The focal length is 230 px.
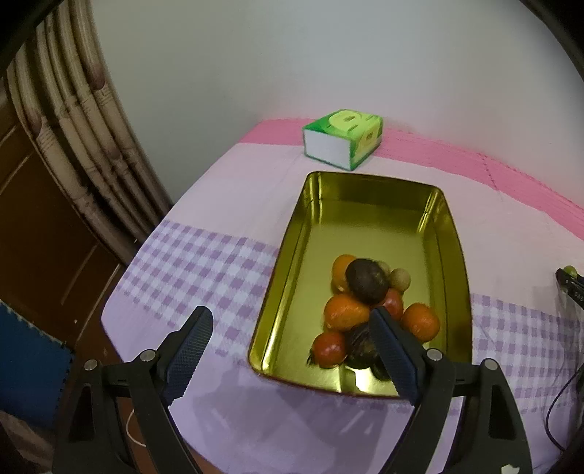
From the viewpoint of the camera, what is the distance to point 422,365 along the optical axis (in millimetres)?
62

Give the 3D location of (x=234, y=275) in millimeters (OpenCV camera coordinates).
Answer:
(-62, 30, 247)

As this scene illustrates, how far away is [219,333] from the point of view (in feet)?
0.678

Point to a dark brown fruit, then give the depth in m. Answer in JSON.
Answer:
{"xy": [366, 280], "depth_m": 0.166}

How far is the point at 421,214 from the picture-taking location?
0.867 ft

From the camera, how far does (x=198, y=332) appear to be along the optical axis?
0.090 metres

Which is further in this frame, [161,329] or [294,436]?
[161,329]

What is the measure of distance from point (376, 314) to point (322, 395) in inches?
4.51

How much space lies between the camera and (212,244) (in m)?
0.281

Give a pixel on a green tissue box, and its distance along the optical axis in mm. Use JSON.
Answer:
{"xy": [343, 140], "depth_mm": 309}

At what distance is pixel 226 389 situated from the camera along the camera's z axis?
17.2cm

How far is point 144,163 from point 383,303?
1102 mm

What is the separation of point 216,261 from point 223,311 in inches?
2.67

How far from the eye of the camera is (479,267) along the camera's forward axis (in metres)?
0.205

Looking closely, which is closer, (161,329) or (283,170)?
(161,329)

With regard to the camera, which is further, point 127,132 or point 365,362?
point 127,132

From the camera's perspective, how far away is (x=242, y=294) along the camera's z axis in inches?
9.08

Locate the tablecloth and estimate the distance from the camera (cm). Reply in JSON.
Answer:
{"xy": [204, 263], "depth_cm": 26.5}

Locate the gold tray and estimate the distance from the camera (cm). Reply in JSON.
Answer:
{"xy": [287, 276], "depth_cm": 22.8}

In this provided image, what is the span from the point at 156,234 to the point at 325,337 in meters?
0.294

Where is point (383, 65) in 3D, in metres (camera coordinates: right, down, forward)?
(0.194, -0.383, 0.322)

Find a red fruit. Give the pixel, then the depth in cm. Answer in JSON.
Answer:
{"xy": [329, 349], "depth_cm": 16.2}
